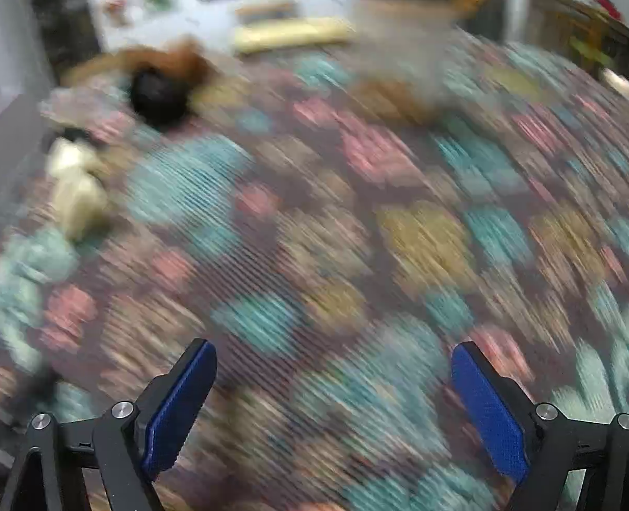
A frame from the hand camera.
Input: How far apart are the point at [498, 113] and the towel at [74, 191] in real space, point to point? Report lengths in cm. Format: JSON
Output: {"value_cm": 36.5}
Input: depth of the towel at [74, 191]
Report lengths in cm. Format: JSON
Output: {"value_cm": 17.2}
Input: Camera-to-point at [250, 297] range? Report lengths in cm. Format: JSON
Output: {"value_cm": 15.2}
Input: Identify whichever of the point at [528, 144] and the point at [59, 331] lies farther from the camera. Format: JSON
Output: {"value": "point at [528, 144]"}
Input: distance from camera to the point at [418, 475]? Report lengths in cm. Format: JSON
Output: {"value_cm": 9.7}
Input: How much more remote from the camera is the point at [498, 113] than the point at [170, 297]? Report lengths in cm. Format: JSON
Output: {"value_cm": 10.0}
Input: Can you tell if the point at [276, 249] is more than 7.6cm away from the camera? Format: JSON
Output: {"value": true}
